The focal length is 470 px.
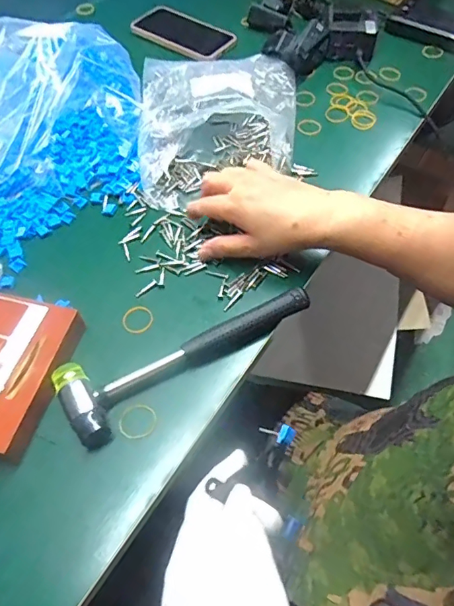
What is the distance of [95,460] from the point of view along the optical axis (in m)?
0.400

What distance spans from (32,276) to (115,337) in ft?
0.389

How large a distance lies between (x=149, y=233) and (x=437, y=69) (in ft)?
1.802

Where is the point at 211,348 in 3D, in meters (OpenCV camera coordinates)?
(-0.015, 0.042, 0.435)

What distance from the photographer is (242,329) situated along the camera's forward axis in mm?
444

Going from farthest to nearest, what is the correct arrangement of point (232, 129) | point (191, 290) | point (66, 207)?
1. point (232, 129)
2. point (66, 207)
3. point (191, 290)

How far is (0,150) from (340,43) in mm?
496

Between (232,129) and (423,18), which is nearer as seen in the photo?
(232,129)

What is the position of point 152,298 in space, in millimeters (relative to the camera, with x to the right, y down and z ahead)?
(-76, -4, 484)

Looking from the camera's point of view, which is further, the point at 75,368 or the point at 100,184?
the point at 100,184

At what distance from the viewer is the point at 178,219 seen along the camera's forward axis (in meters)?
0.539

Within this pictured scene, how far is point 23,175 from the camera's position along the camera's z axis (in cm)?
56.6

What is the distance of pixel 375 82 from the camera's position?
0.664 meters

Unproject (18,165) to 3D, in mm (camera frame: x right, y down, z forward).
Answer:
(-249, -164, 567)

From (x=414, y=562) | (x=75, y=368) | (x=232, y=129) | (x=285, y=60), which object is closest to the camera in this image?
(x=414, y=562)

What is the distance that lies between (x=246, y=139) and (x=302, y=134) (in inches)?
2.99

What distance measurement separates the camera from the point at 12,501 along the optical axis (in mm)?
383

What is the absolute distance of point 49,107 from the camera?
591 millimetres

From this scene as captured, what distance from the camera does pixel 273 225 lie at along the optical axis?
17.56 inches

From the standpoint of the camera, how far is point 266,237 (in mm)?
455

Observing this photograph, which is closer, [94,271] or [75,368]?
[75,368]

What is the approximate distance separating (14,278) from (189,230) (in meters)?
0.191

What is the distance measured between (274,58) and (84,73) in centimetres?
27.1
